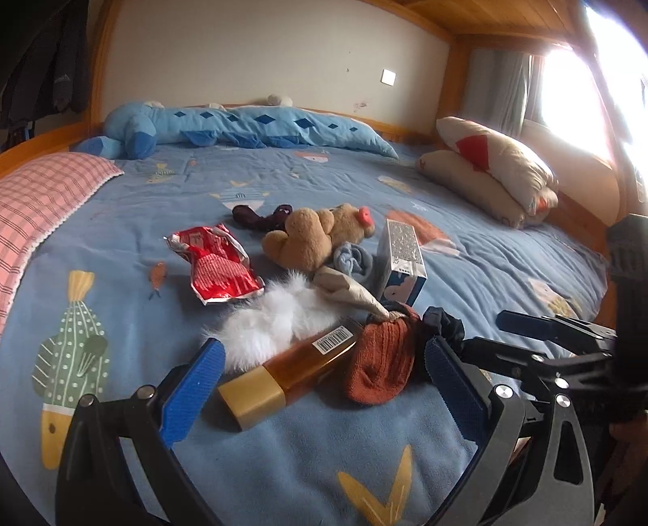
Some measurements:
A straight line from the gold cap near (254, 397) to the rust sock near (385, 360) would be 9.6 centimeters long.
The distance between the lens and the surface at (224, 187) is 50.5 centimeters.
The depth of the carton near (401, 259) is 23.5 centimeters.
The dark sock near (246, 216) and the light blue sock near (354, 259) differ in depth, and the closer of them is the light blue sock.
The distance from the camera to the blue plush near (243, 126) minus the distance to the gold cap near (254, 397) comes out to 72.9 centimeters.
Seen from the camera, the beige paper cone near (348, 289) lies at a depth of 17.8 centimeters.
